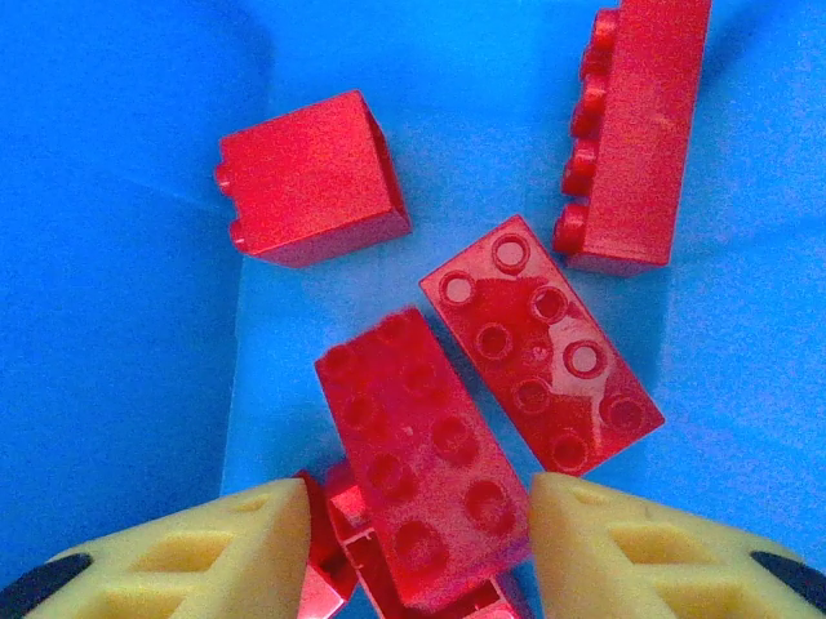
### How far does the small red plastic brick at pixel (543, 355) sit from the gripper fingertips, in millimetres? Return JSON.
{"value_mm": 51}

